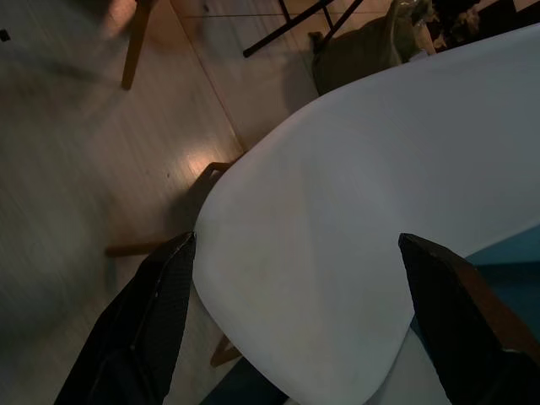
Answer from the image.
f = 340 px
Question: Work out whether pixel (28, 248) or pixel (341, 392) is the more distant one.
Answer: pixel (28, 248)

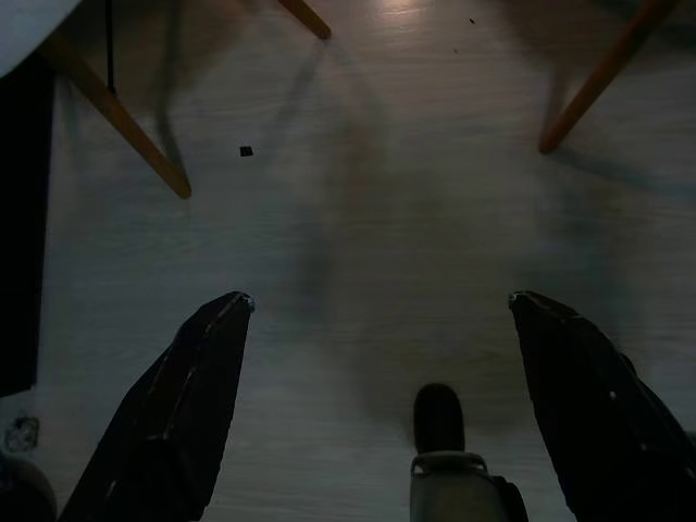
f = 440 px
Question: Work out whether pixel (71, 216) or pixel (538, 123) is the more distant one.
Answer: pixel (71, 216)

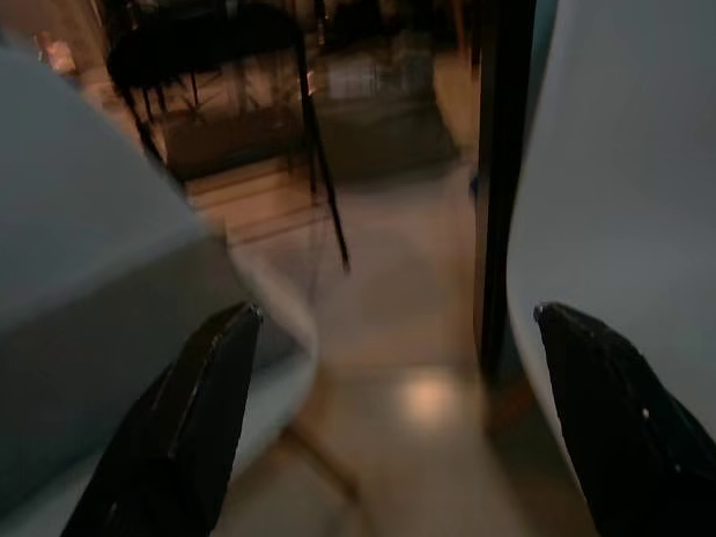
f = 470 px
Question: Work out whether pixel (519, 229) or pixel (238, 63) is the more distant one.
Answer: pixel (238, 63)

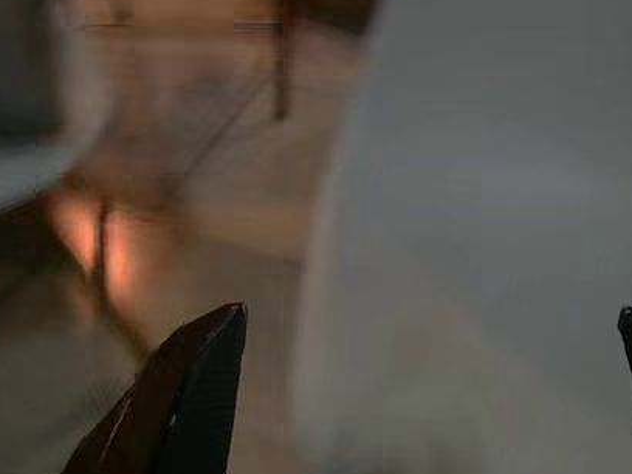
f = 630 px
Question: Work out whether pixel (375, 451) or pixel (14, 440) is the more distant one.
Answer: pixel (14, 440)

